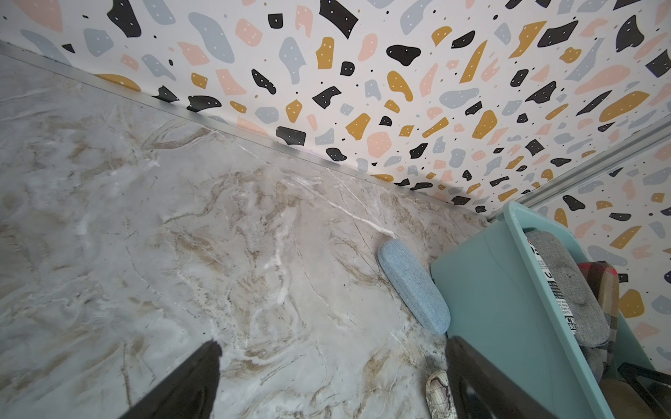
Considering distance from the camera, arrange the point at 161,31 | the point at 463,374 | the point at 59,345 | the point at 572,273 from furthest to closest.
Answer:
the point at 572,273, the point at 161,31, the point at 59,345, the point at 463,374

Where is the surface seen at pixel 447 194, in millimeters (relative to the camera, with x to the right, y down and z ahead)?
(313, -59, 635)

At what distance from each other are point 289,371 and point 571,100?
625 millimetres

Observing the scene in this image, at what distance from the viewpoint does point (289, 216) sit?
36.4cm

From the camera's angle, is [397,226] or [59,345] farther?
[397,226]

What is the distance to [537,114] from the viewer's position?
0.447 m

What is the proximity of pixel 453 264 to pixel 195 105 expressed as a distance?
504 millimetres

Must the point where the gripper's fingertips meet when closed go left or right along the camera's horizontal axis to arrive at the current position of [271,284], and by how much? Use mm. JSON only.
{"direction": "left", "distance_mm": 77}

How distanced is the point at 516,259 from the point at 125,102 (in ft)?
1.873

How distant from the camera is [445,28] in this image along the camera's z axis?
32.4cm

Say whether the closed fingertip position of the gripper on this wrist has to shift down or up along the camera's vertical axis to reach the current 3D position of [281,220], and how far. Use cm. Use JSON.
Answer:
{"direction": "up", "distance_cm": 4.7}

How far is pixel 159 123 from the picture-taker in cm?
33.2

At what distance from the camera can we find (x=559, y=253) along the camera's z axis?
35.8 cm

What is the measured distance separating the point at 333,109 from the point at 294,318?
32.2 cm

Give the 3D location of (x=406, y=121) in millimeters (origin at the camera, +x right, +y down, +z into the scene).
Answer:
(141, -170, 443)

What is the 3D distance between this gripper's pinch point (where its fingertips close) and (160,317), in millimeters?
225

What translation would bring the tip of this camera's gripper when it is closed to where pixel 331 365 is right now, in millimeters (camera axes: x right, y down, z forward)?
(0, 121, 196)

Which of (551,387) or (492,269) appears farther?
(492,269)

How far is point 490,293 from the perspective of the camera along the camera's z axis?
34.6 centimetres

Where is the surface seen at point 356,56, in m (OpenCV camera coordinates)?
(0.037, -0.223, 0.345)

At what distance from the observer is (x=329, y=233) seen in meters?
0.388

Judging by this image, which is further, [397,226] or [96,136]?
[397,226]

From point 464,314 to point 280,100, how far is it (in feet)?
1.456

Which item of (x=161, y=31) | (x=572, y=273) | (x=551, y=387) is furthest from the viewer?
(x=572, y=273)

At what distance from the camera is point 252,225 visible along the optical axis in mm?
327

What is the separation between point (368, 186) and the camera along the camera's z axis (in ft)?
1.624

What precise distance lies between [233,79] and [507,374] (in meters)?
0.547
